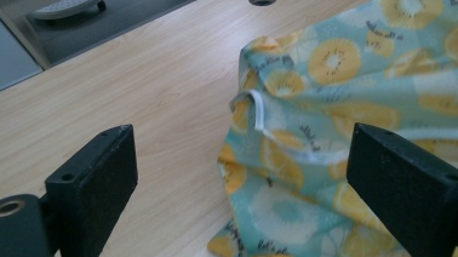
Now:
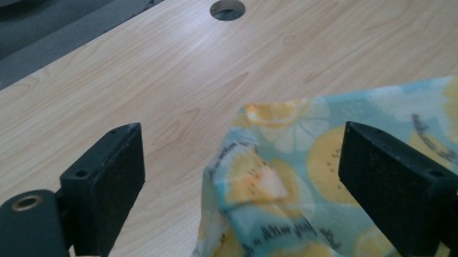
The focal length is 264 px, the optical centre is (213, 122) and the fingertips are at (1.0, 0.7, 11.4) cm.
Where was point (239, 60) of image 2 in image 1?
[270, 31]
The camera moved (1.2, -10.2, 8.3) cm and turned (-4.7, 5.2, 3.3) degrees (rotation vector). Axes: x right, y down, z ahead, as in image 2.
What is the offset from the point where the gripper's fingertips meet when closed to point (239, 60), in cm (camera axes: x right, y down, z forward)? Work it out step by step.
In image 1: (270, 31)
Lens distortion: small
With the camera's turn undone = (270, 31) rotated by (4.7, -5.2, -3.3) degrees = (241, 5)
Parallax in y = 5 − 60 = -55 px
Pixels from centre = 5 − 122 = -117 px
Depth = (focal length × move down − pixels from centre × move ahead) / parallax = (264 × (-10.2) − (-117) × 8.3) / (-55) = (-2692.8 − (-971.1)) / (-55) = -1721.7 / (-55) = 31.3 cm
Right of the camera = (x − centre x) × depth / focal length = (239 − 213) × 31.3 / 264 = 3.1 cm
Down from the camera = (y − centre y) × depth / focal length = (60 − 122) × 31.3 / 264 = -7.4 cm
Offset = (right, down, depth) − fingertips = (3.1, -7.4, 31.3) − (1.0, 0.7, 11.4) = (2.1, -8.1, 19.9) cm
Would the fingertips close on that exact spot? no
